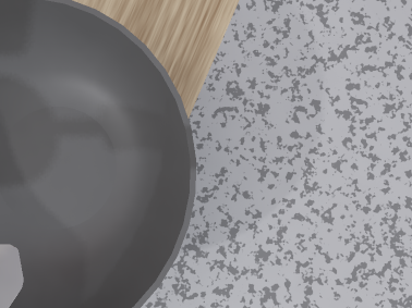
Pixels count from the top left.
Going 69mm along the direction the fingers point: short of the bowl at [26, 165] still?
Yes.
how much to nudge the hand left or right for the bowl
124mm to the left.
